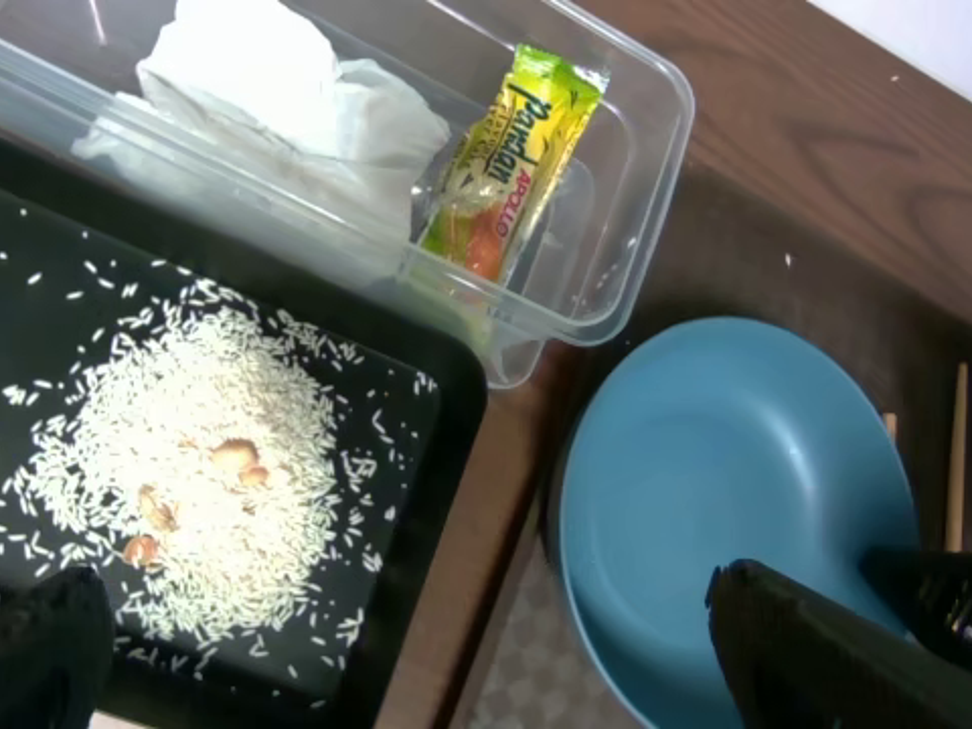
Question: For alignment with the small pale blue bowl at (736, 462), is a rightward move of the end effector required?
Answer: yes

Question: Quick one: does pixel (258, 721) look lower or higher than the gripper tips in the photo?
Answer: lower

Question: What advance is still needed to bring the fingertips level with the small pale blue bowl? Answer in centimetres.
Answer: ~23.2 centimeters

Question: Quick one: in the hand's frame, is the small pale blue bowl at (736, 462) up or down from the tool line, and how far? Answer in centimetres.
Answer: 13.5 centimeters down

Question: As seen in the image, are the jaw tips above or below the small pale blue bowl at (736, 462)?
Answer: below

